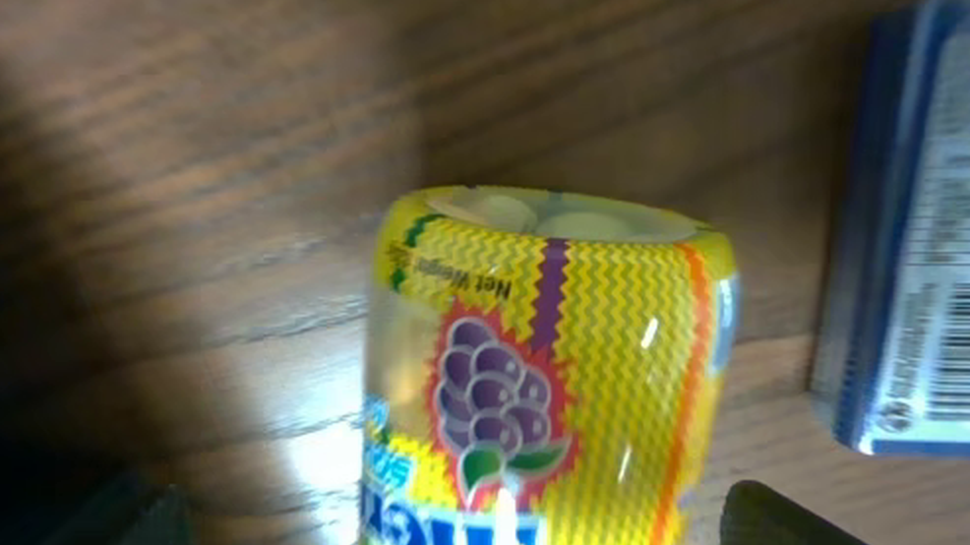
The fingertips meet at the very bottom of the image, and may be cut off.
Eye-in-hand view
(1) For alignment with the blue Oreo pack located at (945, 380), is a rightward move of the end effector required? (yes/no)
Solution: Yes
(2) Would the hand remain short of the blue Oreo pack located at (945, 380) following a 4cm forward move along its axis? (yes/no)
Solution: No
